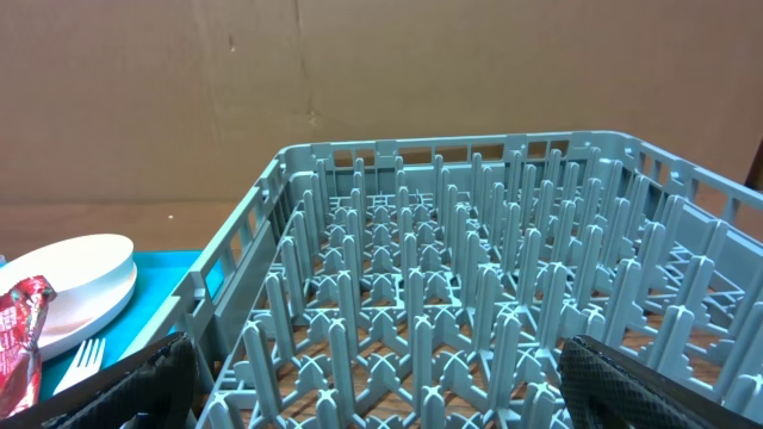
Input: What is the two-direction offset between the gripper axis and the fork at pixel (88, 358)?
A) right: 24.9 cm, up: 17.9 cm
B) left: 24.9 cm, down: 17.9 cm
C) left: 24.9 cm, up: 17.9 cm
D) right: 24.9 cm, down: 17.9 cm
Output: B)
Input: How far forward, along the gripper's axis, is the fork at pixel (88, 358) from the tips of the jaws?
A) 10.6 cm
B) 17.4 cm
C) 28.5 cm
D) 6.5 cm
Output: B)
